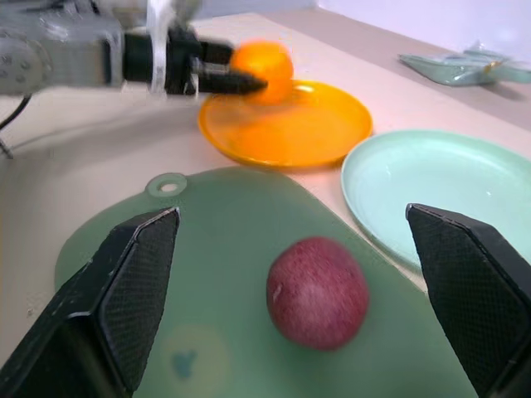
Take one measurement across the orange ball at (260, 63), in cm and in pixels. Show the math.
Real span ≈ 7.6 cm
Edge pixels: (250, 42), (280, 102)
Span in pixels = √((280 − 250)² + (102 − 42)²) = 67 px
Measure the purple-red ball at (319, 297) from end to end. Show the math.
Real span ≈ 5.7 cm
Edge pixels: (284, 252), (350, 338)
Span in pixels = √((350 − 284)² + (338 − 252)²) = 108 px
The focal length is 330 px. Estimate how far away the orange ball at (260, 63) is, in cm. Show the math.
Distance = focal length × real span / span in pixels = 330 × 7.6 / 67 = 37.4 cm
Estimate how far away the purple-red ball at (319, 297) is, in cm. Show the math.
Distance = focal length × real span / span in pixels = 330 × 5.7 / 108 = 17.4 cm
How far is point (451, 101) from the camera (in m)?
0.45
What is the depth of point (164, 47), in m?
0.30
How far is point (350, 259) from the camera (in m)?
0.18
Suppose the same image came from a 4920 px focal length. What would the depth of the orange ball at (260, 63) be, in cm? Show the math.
Distance = focal length × real span / span in pixels = 4920 × 7.6 / 67 = 558.1 cm
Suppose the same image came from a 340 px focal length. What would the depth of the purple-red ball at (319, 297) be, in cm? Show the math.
Distance = focal length × real span / span in pixels = 340 × 5.7 / 108 = 17.9 cm
